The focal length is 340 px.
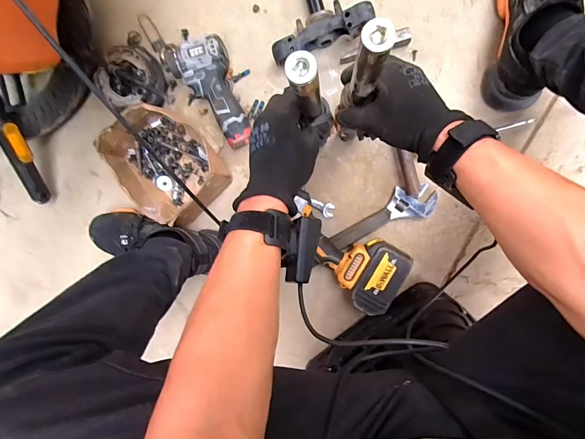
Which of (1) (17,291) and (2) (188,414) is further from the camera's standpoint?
(1) (17,291)

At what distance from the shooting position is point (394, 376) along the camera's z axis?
0.35 metres

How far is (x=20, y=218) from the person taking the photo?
2.327 feet

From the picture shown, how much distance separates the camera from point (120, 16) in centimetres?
64.3

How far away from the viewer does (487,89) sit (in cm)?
56.8

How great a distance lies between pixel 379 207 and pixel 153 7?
577 mm

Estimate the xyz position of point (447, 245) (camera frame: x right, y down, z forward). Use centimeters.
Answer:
(28.5, 4.8, 61.5)

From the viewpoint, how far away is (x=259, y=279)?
11.08 inches

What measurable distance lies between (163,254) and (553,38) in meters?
0.60

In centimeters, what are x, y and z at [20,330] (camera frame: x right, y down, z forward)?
(-25.8, 10.5, 31.9)

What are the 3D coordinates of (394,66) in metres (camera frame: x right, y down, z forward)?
(0.106, -0.158, 0.347)

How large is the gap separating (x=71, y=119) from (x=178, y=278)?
0.43m

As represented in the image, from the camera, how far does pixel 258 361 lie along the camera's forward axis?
0.26m

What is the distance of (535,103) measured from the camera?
563mm

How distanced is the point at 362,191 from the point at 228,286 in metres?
0.42

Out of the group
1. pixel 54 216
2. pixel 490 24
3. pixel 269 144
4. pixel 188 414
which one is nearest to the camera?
pixel 188 414

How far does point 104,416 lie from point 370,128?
1.144 feet

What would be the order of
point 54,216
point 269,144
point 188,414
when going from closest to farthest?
1. point 188,414
2. point 269,144
3. point 54,216

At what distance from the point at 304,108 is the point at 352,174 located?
278mm

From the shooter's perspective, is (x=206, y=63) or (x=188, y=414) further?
(x=206, y=63)

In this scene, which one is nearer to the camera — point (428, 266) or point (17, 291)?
point (428, 266)

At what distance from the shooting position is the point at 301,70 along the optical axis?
0.886 ft

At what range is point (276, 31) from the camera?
62.9cm
